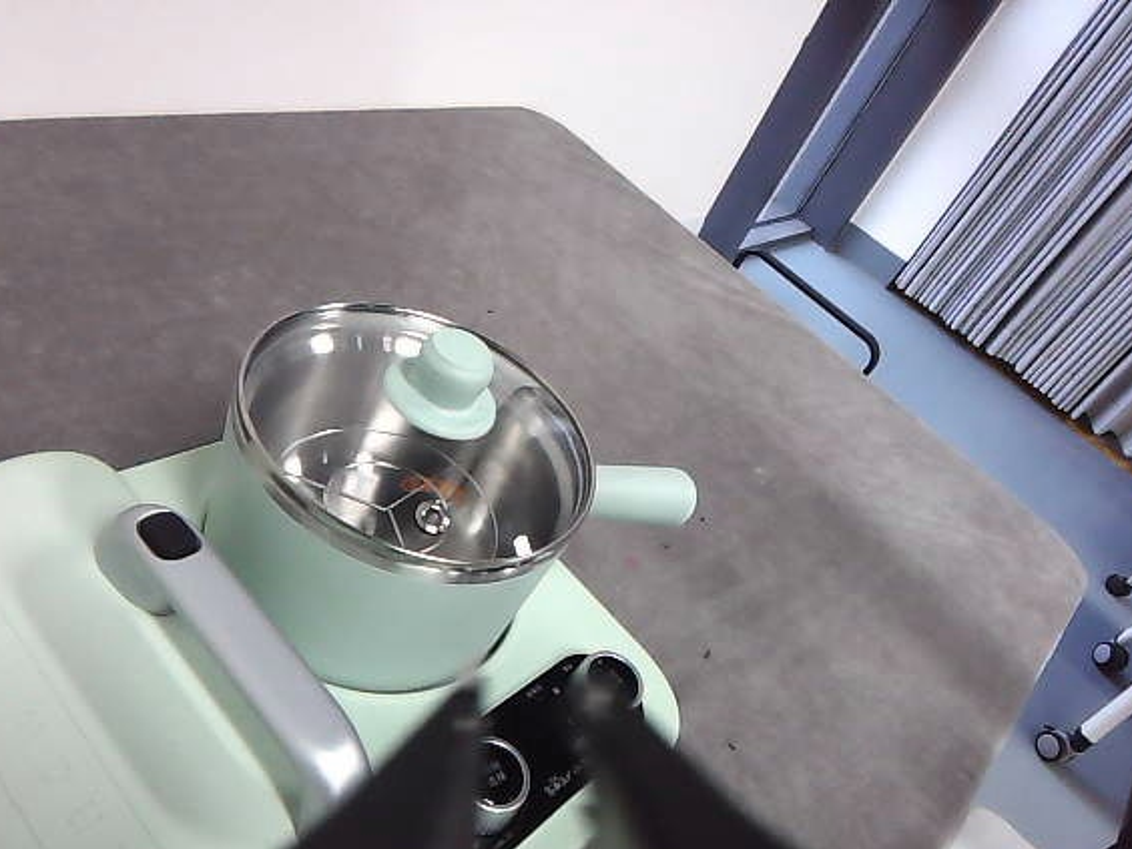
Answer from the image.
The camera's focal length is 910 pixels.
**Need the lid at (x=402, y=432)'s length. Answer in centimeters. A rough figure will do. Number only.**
15

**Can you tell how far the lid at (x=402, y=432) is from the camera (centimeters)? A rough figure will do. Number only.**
37

